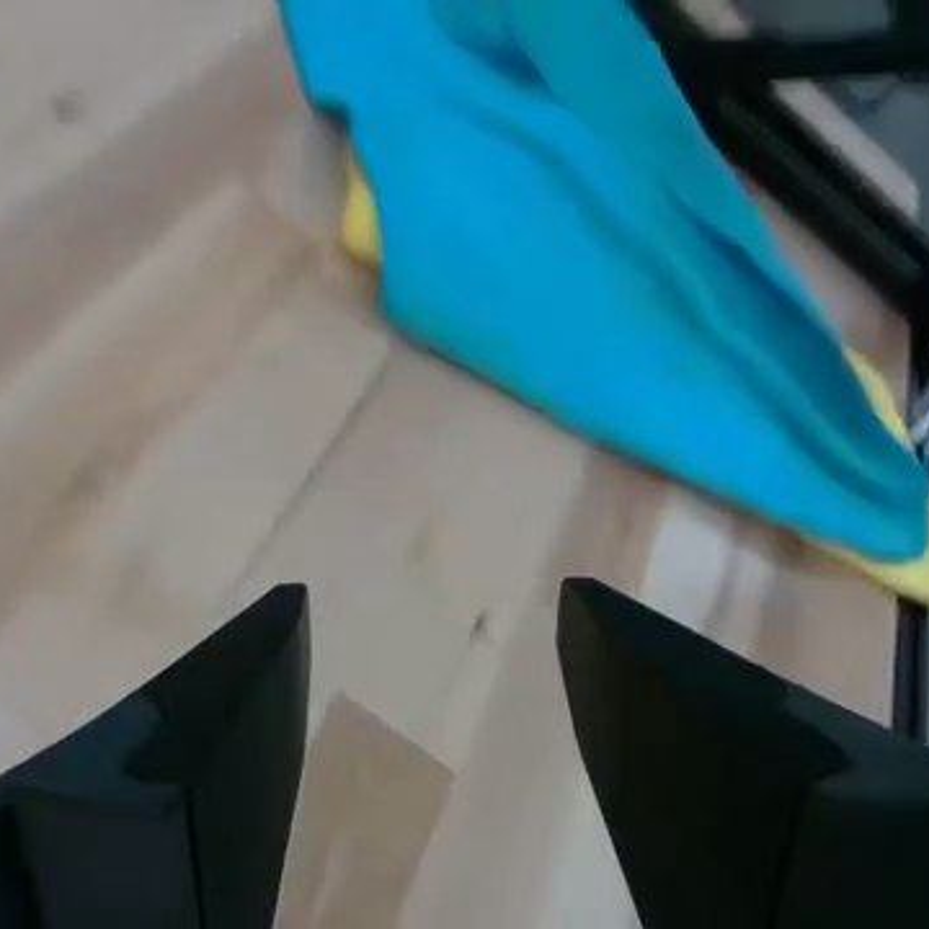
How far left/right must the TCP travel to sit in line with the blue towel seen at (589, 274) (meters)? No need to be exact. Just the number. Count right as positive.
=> 0.09
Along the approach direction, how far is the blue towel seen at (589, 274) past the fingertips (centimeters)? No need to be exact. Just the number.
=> 28
